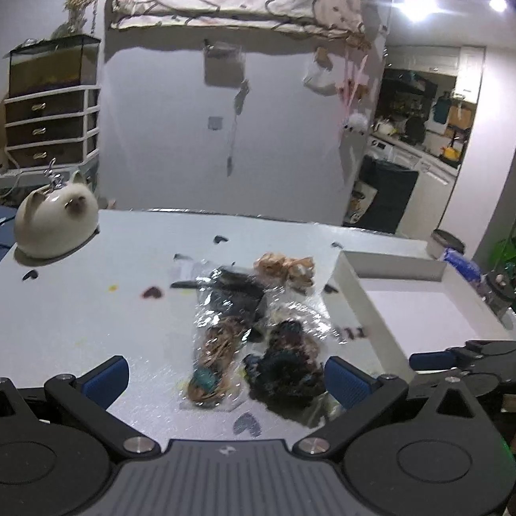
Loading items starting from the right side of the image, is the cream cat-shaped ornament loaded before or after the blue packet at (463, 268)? after
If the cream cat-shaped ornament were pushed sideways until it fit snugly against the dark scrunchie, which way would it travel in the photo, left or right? right
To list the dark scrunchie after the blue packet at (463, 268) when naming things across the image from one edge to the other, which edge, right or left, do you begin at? right
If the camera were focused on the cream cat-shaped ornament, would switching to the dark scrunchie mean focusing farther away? no
